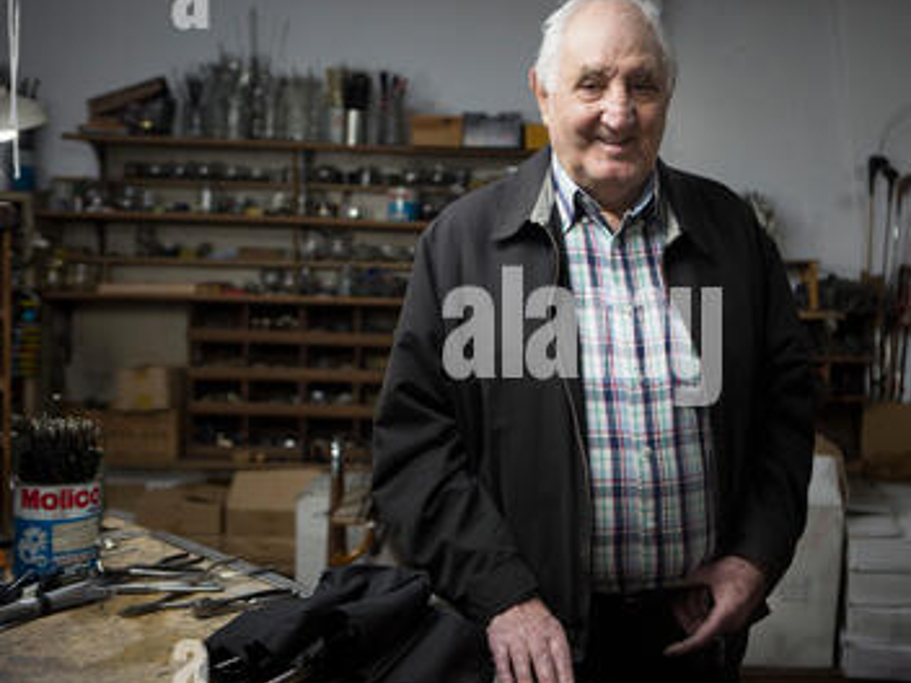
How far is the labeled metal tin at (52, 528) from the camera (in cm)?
136.5
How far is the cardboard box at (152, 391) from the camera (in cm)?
430.9
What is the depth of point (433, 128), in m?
4.410
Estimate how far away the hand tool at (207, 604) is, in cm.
133.1
